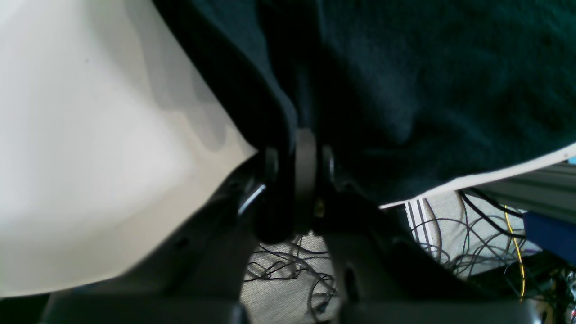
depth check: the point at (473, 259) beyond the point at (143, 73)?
yes
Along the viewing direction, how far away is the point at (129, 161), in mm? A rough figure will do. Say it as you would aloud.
one hundred forty-nine millimetres
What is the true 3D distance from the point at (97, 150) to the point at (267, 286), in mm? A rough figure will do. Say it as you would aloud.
eight hundred forty-nine millimetres
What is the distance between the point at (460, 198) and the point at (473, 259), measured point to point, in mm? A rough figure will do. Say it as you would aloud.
two hundred thirty-nine millimetres
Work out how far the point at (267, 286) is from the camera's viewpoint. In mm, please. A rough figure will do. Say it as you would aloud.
eight hundred sixty-nine millimetres
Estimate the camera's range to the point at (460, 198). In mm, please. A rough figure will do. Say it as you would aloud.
eight hundred eighty-six millimetres
